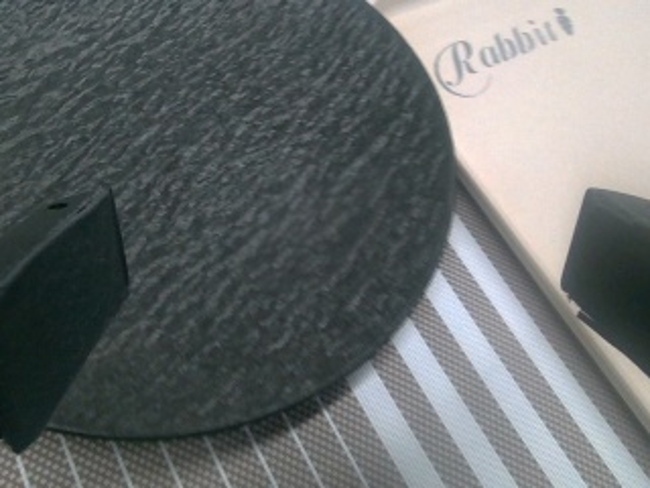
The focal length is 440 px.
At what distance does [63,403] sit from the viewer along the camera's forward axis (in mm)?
122

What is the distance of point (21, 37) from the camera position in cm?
17.0

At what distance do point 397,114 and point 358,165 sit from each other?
3.0 centimetres

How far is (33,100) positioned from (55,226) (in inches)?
5.07

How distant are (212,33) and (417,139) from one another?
0.102 meters

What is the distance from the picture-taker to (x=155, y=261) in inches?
5.91

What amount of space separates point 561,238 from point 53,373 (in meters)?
0.191

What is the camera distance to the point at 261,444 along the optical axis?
144 millimetres

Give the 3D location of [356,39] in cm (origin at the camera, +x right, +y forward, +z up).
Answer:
(1.4, 19.5, 9.1)

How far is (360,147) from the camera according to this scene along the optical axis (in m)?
0.177

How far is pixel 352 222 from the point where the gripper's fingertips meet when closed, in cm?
5.5

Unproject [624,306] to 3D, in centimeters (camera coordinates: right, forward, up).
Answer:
(5.2, 7.7, -1.1)

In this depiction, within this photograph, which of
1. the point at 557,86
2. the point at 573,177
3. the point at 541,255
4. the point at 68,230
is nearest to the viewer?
the point at 68,230

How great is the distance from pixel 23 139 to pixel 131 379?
0.098 meters

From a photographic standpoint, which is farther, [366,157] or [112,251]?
[366,157]

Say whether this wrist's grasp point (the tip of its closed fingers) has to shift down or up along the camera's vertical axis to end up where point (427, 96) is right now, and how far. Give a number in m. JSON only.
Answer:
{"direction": "up", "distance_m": 0.057}

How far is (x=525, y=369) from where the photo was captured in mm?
169

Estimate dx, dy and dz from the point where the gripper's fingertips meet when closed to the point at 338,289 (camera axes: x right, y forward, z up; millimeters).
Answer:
(2, 42, -20)

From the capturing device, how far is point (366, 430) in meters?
0.150

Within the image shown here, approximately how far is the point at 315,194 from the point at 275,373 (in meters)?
0.068

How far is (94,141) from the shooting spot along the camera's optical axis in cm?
16.4

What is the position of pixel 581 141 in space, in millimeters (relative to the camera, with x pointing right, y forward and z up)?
(124, 215, 50)

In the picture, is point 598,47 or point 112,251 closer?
point 112,251

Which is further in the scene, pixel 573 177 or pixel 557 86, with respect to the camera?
pixel 557 86

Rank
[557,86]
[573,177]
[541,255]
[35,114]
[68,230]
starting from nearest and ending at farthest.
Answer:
[68,230] < [35,114] < [541,255] < [573,177] < [557,86]

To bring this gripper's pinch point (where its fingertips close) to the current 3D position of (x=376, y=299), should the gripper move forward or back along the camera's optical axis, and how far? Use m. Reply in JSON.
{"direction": "forward", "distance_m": 0.040}

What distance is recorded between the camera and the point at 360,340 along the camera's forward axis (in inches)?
5.53
